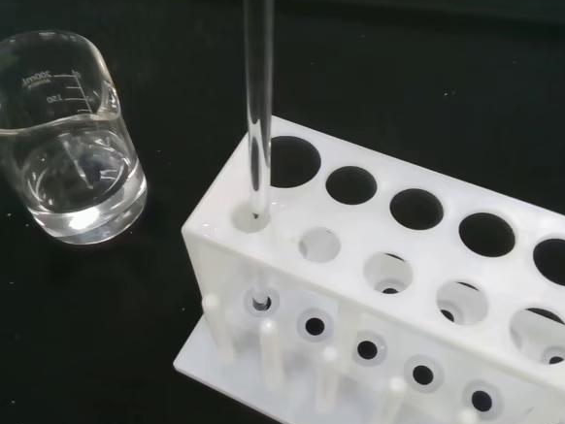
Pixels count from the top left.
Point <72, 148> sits 28.4 cm from the camera.
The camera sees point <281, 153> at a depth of 25.9 cm.
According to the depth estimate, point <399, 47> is 41.5 cm from the camera.
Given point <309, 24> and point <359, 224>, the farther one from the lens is point <309, 24>.
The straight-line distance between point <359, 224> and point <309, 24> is 24.0 cm.
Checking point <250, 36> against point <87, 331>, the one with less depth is point <250, 36>.
